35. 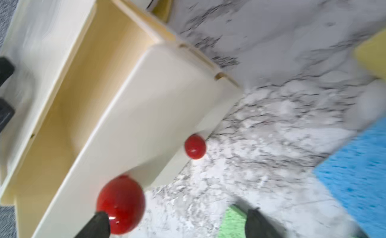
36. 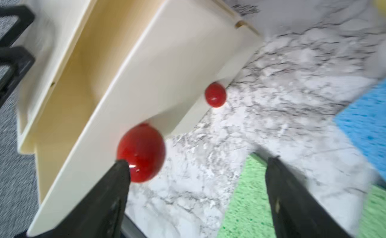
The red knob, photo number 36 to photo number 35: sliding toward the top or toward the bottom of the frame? toward the bottom
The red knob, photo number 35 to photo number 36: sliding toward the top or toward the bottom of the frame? toward the top
